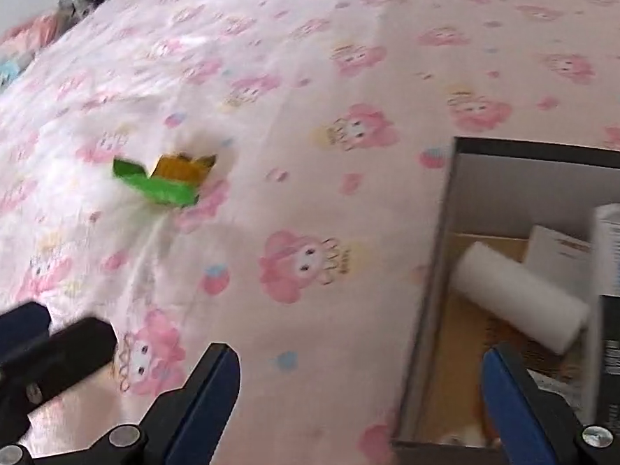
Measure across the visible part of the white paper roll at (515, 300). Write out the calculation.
Actual span ≈ 3.9 cm
Edge pixels: (504, 320), (533, 273)
Apparent span = √((533 − 504)² + (320 − 273)²) = 55 px
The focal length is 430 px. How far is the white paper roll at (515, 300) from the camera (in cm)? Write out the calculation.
Depth = focal length × actual span / apparent span = 430 × 3.9 / 55 = 30.5 cm
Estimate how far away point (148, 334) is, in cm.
34.2
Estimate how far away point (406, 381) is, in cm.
20.4
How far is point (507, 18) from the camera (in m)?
0.662
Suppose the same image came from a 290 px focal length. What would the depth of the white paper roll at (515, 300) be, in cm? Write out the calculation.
Depth = focal length × actual span / apparent span = 290 × 3.9 / 55 = 20.6 cm
